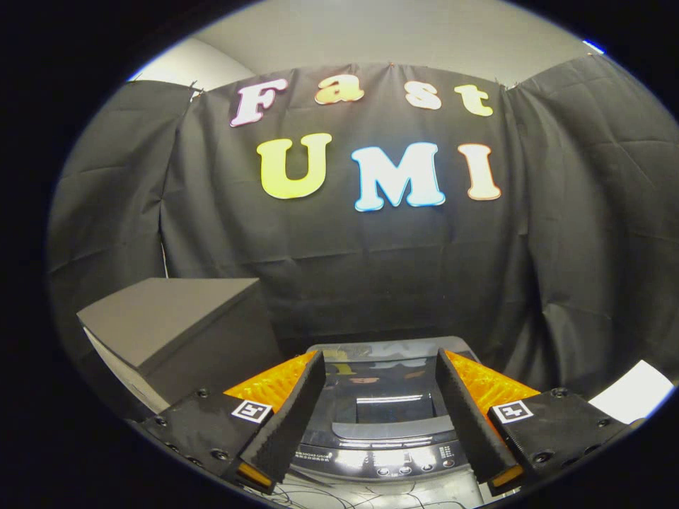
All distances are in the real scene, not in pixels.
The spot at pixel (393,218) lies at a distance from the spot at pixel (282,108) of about 0.64 meters.
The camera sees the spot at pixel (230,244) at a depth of 0.71 meters.
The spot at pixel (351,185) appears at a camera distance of 0.67 meters.
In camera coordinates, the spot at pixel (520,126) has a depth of 0.55 meters.
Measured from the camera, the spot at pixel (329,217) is 0.69 meters away.
